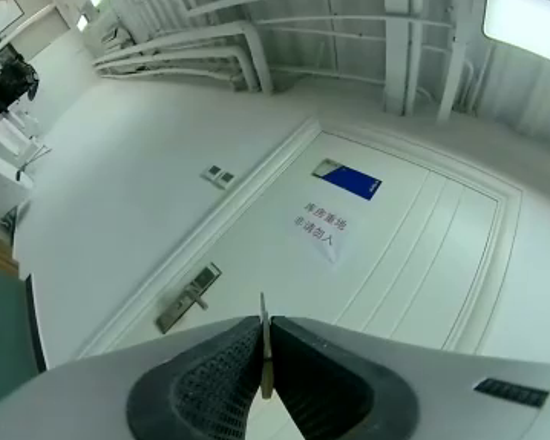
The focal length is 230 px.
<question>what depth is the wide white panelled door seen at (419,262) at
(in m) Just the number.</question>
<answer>0.721</answer>
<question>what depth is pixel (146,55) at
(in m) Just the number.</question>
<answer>2.183</answer>
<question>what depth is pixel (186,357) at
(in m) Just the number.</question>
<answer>0.068</answer>
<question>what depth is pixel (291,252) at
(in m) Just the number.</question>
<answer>0.859</answer>
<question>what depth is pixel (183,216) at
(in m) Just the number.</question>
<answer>1.082</answer>
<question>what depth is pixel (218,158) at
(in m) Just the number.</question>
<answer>1.251</answer>
